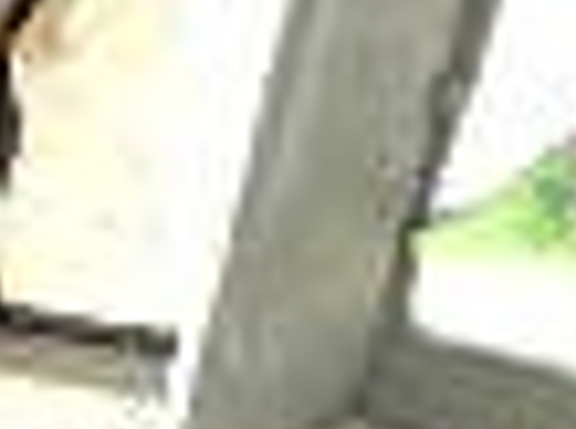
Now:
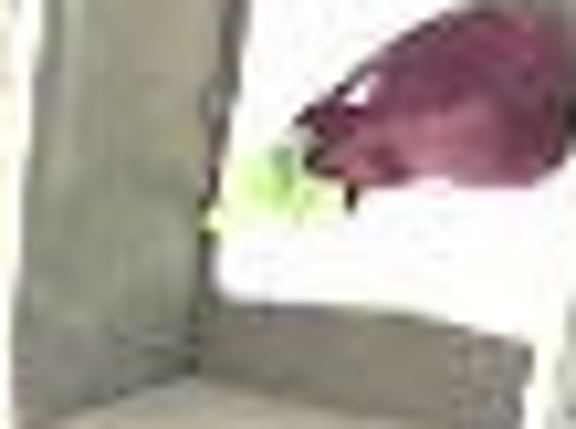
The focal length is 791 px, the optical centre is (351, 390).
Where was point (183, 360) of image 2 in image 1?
[353, 401]
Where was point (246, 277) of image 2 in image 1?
[448, 313]
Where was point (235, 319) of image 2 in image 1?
[428, 362]
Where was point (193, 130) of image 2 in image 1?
[418, 126]
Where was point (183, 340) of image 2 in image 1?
[359, 378]
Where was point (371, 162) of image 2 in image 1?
out of view
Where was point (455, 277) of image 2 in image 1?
out of view
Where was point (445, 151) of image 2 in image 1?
out of view
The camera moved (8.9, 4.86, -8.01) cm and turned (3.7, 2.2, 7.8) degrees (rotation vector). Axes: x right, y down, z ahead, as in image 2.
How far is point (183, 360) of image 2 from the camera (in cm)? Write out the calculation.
In image 1: (353, 401)
Lens distortion: small
Without the rotation = (353, 401) rotated by (-3.7, -2.2, -7.8) degrees = (328, 454)
Disparity in x = 328 - 183 = 145 px
Pixels from centre = 328 - 351 = -23 px
Depth = (focal length * move right - pixels from centre * move ahead) / disparity = (791 * 8.9 - (-23) * (-8.01)) / 145 = (7039.9 - 184.23) / 145 = 6855.67 / 145 = 47.3 cm
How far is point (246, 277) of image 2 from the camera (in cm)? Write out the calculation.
In image 1: (448, 313)
Lens distortion: small
Without the rotation = (448, 313) rotated by (-3.7, -2.2, -7.8) degrees = (409, 354)
Disparity in x = 409 - 246 = 163 px
Pixels from centre = 409 - 351 = 58 px
Depth = (focal length * move right - pixels from centre * move ahead) / disparity = (791 * 8.9 - 58 * (-8.01)) / 163 = (7039.9 - (-464.58)) / 163 = 7504.48 / 163 = 46.0 cm
